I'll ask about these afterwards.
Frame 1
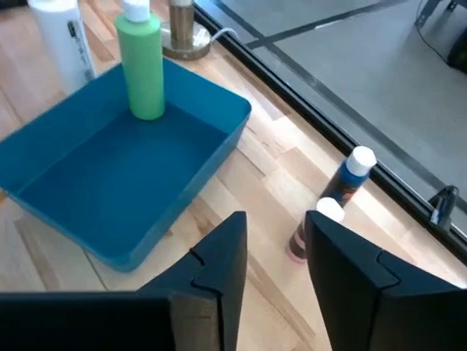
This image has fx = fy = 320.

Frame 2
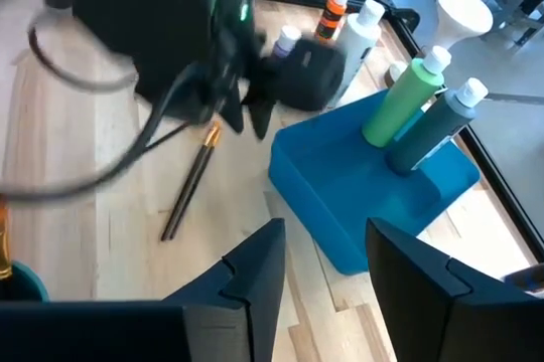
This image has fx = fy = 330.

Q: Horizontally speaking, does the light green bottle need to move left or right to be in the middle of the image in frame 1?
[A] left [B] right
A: [B] right
